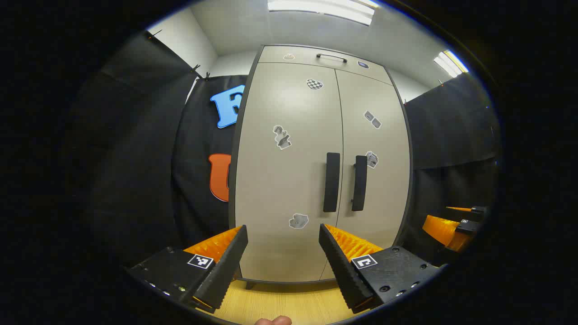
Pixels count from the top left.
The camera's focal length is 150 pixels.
I want the one farther from the camera, the spot at column 254, row 171 or the spot at column 202, row 120. the spot at column 202, row 120
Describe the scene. A tall beige cabinet with two doors and black handles stands in front of dark curtains, with several small stickers on its front. Blue and orange letter-like shapes hang to its left, and ceiling lights are visible above. Gripper jaws with black and orange parts reach in from the bottom, and another orange and black device is at the right.
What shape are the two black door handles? They are long, upright rectangular bars.
distance camera the small grey printed stickers at column 282, row 136 about 32.8cm
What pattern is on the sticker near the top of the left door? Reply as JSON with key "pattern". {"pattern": "checkered"}
Compute the depth of the spot at column 373, row 97 in camera coordinates. about 35.1cm
Give me the depth of the tall beige double-door shoe cabinet at column 289, row 180. about 32.2cm
